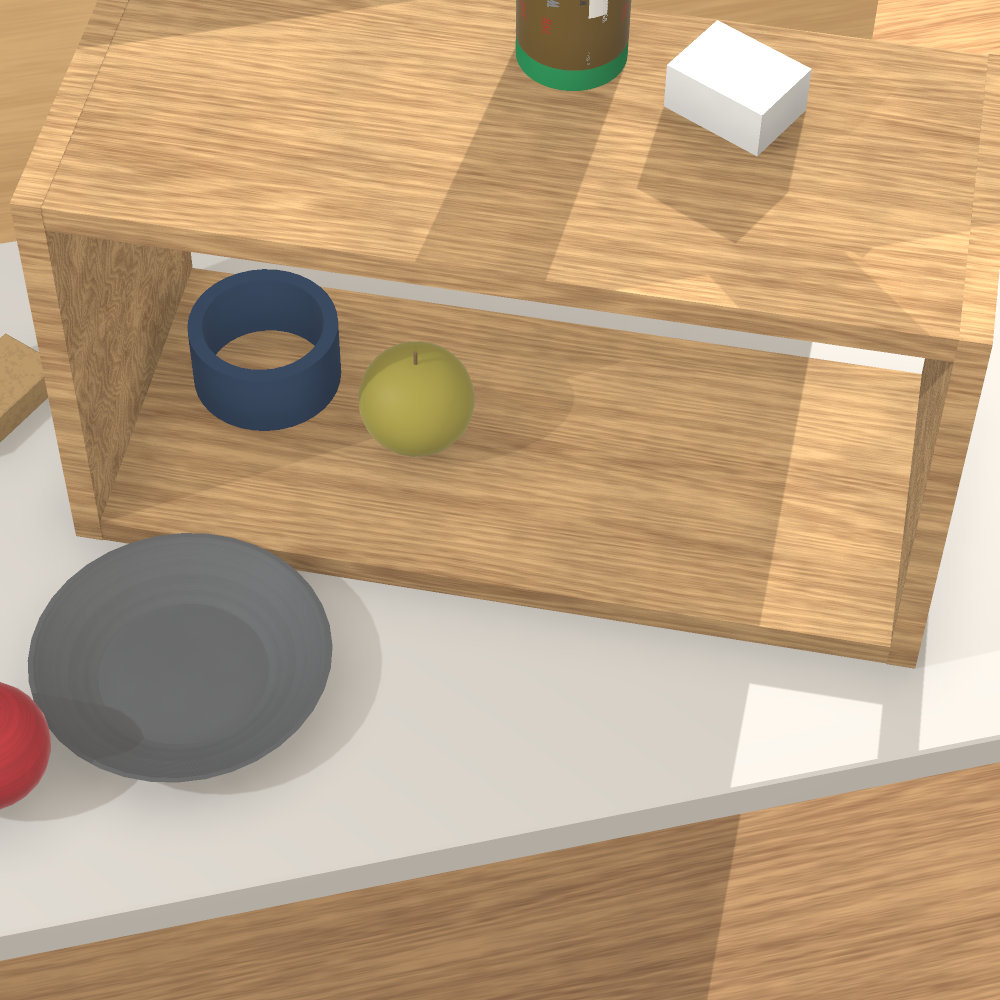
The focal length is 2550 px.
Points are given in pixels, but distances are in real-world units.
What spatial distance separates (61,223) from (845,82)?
1.426 ft

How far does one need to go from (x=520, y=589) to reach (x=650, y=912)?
77.5 centimetres

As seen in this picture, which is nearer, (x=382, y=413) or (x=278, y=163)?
(x=278, y=163)

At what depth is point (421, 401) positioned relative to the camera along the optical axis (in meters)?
1.538

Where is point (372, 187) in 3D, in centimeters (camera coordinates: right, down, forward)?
(-6.8, -16.6, 135.3)

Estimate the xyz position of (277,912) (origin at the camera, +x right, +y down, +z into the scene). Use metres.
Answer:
(-0.194, 0.360, 2.223)

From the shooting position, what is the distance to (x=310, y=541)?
5.070 feet

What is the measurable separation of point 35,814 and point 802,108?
58.2cm

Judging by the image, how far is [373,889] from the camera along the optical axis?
2.238m

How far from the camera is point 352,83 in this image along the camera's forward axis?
1.403 meters

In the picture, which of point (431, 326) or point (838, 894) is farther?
point (838, 894)

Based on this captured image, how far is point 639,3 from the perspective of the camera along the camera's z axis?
2.032 metres

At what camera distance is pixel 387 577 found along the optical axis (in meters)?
1.541

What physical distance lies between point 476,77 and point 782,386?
333 millimetres

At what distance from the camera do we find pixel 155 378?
1.625 meters

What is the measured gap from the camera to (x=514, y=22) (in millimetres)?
1435

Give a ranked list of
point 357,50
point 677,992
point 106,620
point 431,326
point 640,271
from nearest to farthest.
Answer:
point 640,271 < point 357,50 < point 106,620 < point 431,326 < point 677,992
